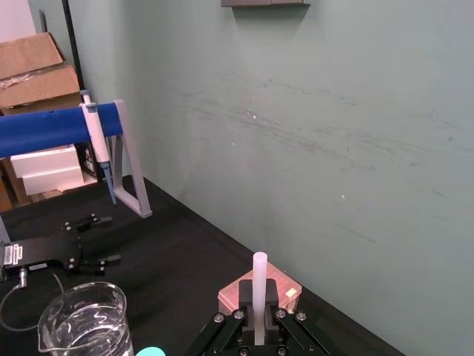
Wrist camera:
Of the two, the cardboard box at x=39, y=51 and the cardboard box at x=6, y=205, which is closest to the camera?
cardboard box at x=39, y=51
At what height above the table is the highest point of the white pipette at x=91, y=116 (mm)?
280
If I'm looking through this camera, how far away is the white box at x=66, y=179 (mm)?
1673
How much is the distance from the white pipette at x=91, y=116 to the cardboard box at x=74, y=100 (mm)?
1294
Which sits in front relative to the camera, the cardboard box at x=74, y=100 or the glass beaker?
glass beaker
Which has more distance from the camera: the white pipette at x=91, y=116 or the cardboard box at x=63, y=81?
cardboard box
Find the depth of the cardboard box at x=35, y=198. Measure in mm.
1634
